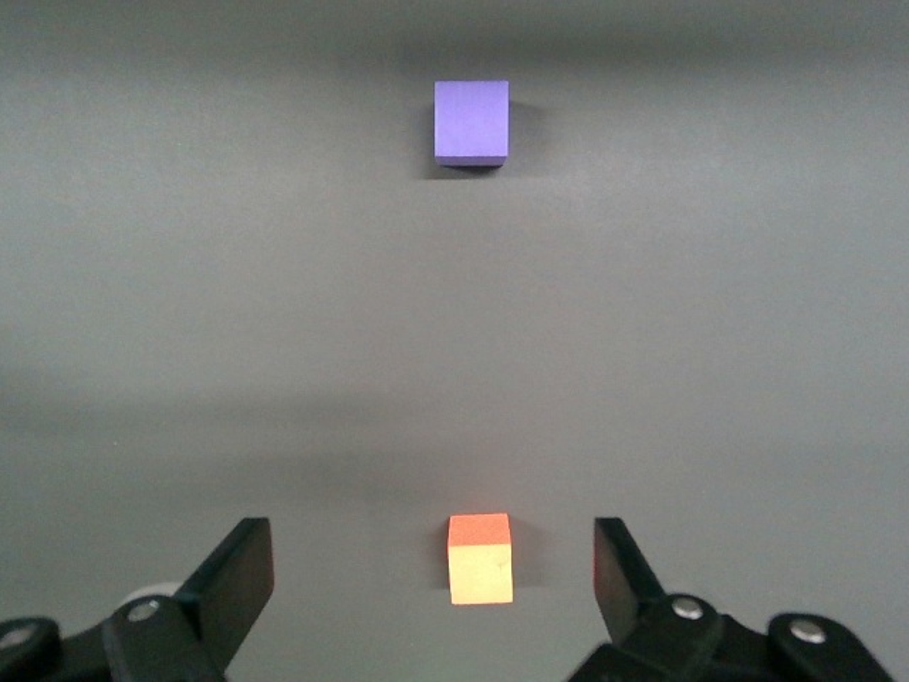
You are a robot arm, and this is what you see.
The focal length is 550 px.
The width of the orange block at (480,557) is 6.1 centimetres.
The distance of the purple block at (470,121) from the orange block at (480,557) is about 39.4 centimetres.
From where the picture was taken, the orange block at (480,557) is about 52.1 centimetres away.
